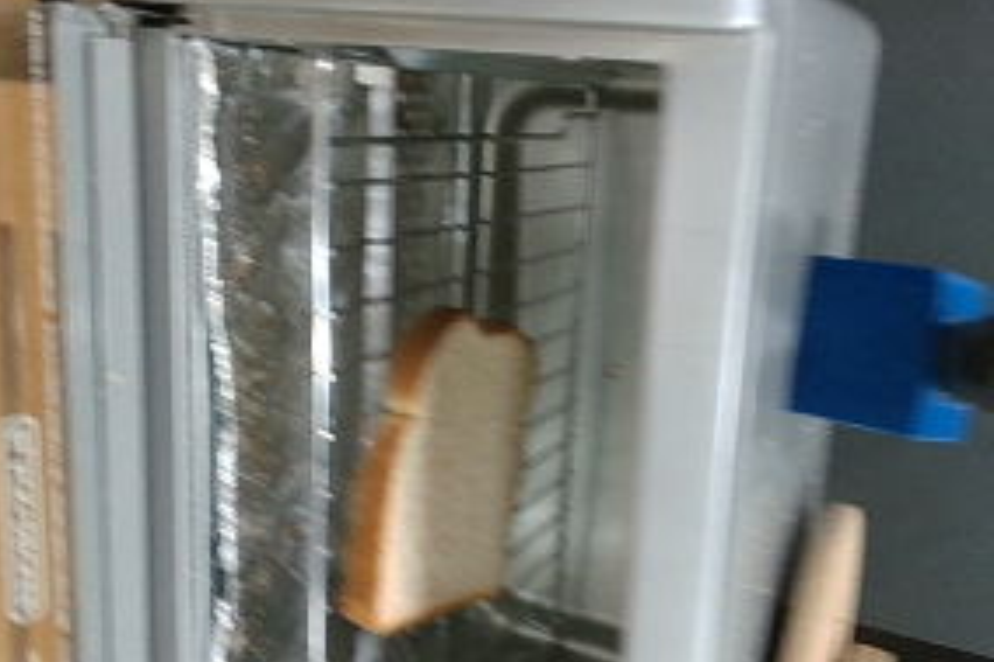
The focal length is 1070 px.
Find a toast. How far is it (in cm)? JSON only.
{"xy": [435, 471], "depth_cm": 34.8}
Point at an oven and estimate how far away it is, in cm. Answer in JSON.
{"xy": [750, 148], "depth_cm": 26.4}
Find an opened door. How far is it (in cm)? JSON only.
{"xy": [85, 323], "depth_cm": 31.3}
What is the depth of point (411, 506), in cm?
33.7
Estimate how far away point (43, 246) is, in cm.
30.0
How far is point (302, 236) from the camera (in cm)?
39.7
